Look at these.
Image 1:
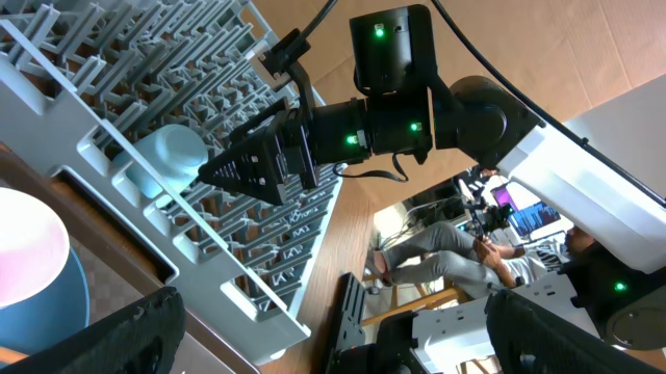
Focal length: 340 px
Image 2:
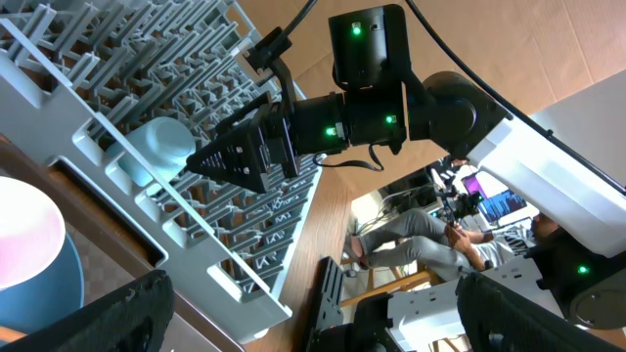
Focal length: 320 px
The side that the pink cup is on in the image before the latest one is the left.
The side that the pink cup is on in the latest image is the left.
